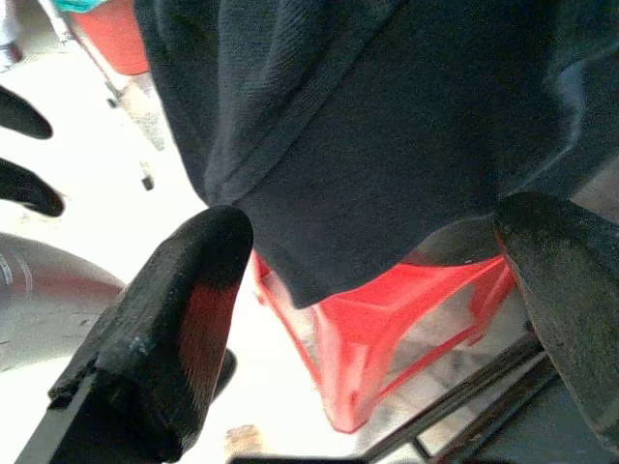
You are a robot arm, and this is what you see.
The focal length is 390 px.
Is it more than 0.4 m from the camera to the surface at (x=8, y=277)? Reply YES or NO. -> NO.
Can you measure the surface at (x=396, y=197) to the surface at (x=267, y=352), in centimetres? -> 68.5 cm.
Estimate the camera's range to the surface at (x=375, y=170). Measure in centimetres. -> 11.1 cm.
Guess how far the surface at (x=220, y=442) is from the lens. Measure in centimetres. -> 67.4 cm.
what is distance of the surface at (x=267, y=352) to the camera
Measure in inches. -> 29.4 in.
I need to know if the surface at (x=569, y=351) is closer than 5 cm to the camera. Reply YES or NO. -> NO.
